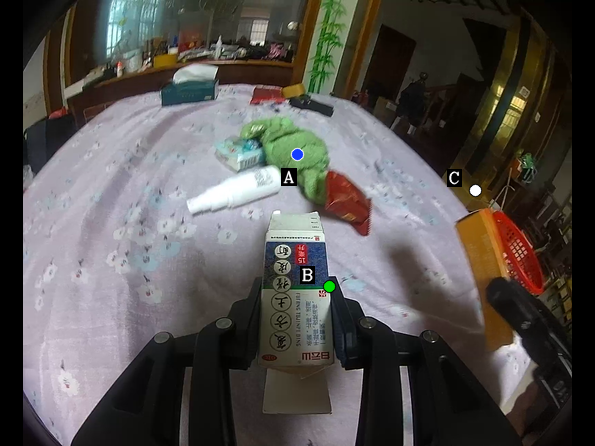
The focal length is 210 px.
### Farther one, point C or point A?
point C

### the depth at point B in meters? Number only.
0.101

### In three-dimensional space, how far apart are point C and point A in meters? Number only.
2.013

